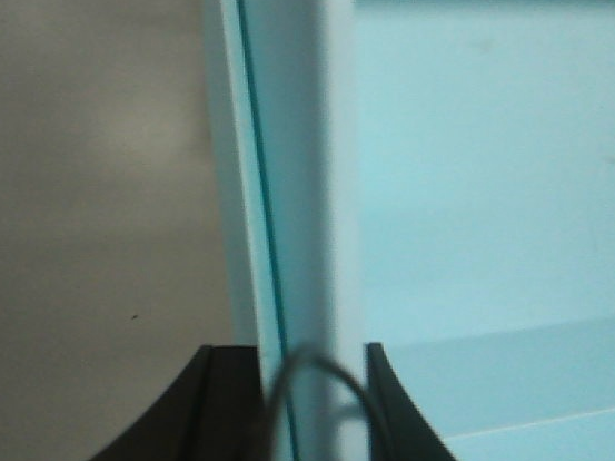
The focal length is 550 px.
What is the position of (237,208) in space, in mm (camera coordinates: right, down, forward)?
(-25, -8, 194)

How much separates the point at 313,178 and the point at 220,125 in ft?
0.554

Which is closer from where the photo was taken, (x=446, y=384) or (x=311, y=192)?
(x=311, y=192)

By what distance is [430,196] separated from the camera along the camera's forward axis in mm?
207

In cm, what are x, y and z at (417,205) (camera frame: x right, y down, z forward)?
(4.0, -0.9, 20.4)

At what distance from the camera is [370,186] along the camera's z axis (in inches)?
8.44

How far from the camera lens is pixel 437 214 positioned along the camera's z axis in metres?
0.204

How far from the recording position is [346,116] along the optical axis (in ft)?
0.254

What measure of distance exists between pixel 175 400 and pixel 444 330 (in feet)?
0.489

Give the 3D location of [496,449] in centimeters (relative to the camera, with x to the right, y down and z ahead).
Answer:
(7.3, 8.5, 22.1)

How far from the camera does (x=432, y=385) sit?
0.704 ft

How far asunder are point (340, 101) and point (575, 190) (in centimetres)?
17.4

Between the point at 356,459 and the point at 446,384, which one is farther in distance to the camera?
the point at 446,384

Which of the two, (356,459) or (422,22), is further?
(422,22)

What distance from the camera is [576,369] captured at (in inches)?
8.82

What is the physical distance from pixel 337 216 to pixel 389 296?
0.140 m

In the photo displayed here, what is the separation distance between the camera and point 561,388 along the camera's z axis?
22.0 centimetres

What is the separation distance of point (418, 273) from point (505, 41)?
91 millimetres

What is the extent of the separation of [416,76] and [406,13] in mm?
22

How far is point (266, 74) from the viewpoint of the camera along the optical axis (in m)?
0.109

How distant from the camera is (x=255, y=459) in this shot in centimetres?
7.5
